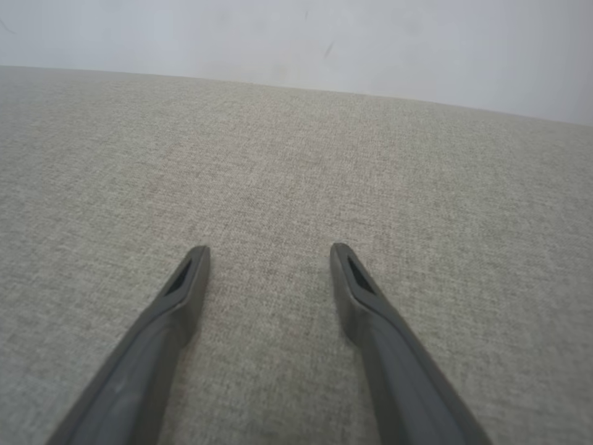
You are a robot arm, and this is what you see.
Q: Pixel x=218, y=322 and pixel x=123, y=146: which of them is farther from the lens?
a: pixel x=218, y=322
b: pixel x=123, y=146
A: b
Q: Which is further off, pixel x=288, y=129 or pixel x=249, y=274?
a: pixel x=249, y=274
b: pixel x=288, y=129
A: b
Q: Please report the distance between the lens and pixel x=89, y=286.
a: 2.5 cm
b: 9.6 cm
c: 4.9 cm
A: b
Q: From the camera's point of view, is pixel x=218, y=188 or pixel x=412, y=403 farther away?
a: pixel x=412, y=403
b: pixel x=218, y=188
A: b
